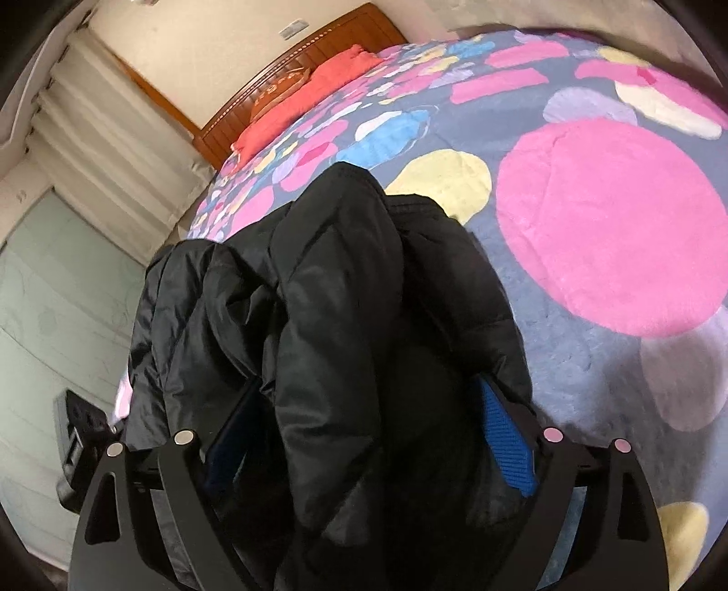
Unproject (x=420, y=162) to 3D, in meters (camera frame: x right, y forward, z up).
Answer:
(0.047, 0.226, 0.129)

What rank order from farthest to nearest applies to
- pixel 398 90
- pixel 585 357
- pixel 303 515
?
pixel 398 90 > pixel 585 357 > pixel 303 515

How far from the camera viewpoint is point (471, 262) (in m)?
0.123

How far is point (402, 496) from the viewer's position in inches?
3.38

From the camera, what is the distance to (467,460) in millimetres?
91

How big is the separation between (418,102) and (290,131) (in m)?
0.778

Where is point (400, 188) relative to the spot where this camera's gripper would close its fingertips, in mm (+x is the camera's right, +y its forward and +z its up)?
(26, 92, 136)

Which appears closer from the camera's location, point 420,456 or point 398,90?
point 420,456

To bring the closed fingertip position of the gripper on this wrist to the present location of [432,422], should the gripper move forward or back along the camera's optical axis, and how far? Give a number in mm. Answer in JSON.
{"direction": "back", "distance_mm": 32}

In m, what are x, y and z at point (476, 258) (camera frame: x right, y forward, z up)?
(0.051, 0.126, 0.023)

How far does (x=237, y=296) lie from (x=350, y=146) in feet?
1.082

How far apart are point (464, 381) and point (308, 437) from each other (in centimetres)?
6.8

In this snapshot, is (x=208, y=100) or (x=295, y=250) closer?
(x=295, y=250)

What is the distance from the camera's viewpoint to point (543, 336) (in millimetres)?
104

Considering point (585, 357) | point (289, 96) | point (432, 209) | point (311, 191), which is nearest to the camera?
point (585, 357)

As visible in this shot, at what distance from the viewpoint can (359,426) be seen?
7.6 centimetres

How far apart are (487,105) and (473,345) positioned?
262 mm

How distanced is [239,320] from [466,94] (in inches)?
13.83

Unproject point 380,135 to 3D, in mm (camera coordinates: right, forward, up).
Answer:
(16, 321, 225)

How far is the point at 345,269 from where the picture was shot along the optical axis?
0.305 feet

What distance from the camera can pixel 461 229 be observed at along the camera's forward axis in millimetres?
139

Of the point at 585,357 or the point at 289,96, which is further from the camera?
the point at 289,96

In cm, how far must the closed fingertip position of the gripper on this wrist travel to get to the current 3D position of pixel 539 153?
18.7

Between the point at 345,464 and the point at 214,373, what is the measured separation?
8.8 cm

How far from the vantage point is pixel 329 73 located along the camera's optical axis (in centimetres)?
93.8

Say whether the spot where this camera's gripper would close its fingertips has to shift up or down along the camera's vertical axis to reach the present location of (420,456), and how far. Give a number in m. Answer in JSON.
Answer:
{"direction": "down", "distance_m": 0.019}

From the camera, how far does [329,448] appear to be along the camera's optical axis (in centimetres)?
7.2
